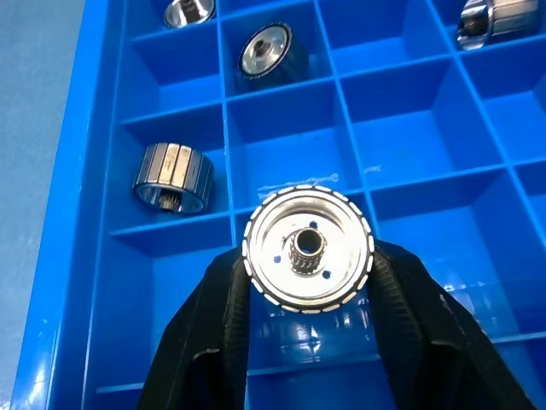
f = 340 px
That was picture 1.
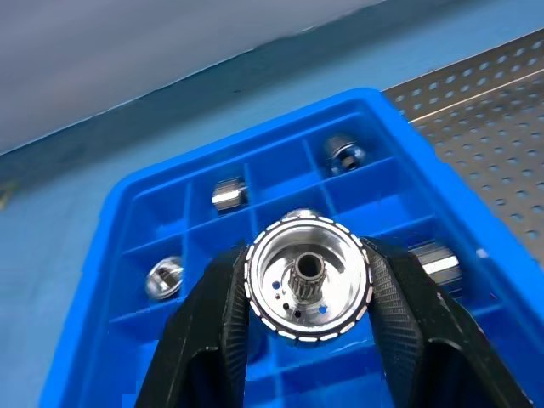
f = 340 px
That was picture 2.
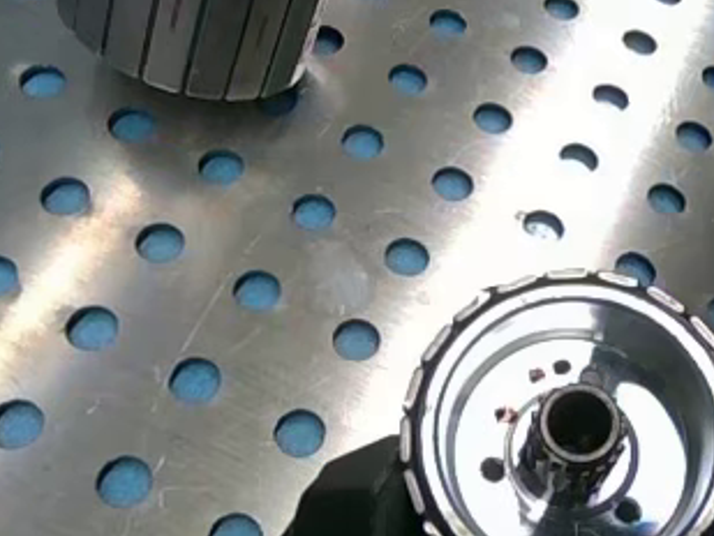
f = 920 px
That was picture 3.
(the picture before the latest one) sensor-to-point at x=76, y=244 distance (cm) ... 31.2
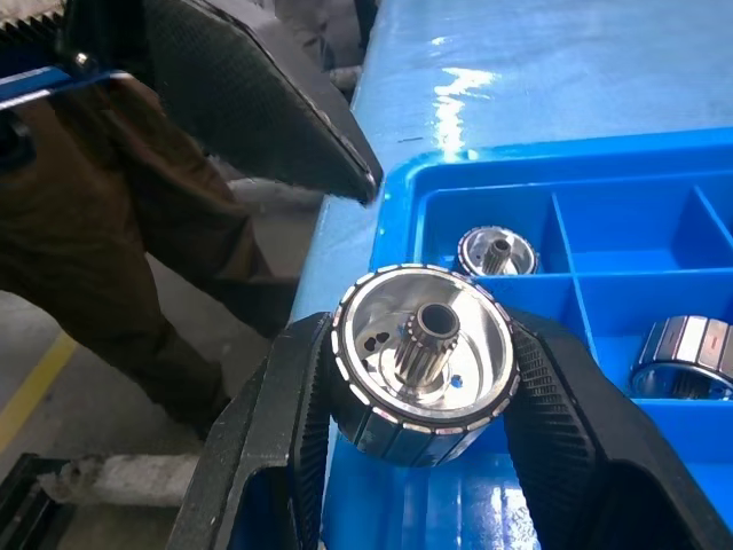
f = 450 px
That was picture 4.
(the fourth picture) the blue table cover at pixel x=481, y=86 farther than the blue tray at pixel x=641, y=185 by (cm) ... 17.7
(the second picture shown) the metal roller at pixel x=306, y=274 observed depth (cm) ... 9.2
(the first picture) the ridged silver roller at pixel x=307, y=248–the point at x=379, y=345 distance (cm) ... 3.1
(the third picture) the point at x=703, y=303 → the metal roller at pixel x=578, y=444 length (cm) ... 5.4
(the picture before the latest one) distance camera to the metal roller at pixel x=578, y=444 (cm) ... 8.9
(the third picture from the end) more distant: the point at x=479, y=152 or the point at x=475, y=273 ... point at x=479, y=152
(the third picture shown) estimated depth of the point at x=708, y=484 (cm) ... 9.2
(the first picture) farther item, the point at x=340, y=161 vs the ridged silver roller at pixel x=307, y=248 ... point at x=340, y=161
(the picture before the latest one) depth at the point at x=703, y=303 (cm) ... 13.2
